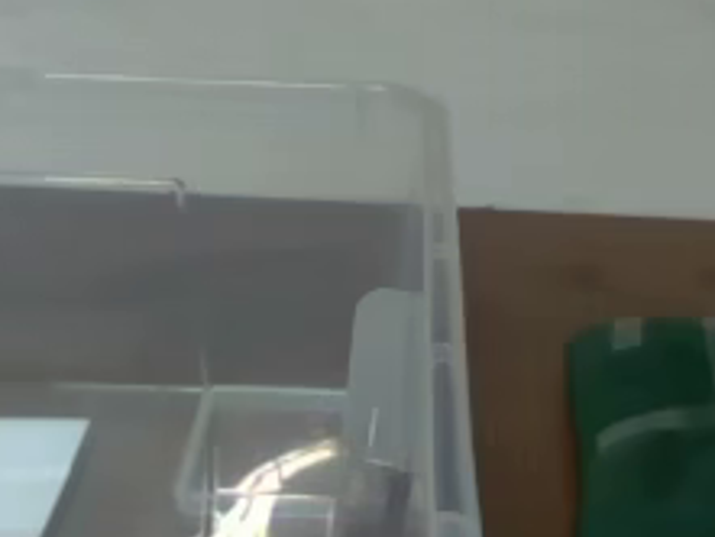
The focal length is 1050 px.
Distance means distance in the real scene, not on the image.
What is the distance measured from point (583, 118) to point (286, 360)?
0.865ft

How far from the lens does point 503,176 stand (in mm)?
630

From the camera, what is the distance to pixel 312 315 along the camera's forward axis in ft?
1.428

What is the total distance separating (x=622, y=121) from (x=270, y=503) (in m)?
0.337

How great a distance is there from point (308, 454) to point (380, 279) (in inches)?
2.95

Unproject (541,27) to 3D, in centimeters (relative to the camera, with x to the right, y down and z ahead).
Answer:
(10.5, -13.6, 58.9)

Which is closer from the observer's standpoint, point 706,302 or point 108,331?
point 108,331

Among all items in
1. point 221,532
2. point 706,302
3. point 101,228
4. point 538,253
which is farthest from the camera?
point 538,253

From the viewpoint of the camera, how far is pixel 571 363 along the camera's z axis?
0.442 m

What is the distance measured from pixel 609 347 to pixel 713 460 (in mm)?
86

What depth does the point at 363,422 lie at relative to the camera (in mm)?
274

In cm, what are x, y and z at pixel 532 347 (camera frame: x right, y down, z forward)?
(8.4, 3.8, 49.5)

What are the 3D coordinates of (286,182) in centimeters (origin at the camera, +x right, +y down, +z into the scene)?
(-2.6, -3.3, 41.0)

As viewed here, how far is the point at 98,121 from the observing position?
405 millimetres

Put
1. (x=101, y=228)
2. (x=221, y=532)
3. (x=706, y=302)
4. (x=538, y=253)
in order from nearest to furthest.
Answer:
(x=221, y=532) → (x=101, y=228) → (x=706, y=302) → (x=538, y=253)

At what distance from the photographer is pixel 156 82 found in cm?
39.9

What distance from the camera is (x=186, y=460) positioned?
1.354ft

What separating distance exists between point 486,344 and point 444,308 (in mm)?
251

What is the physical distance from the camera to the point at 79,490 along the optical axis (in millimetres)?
396

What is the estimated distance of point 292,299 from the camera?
43.2cm

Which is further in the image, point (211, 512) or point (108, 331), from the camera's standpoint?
point (108, 331)

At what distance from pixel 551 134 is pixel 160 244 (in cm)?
28.0

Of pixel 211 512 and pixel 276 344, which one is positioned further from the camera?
pixel 276 344
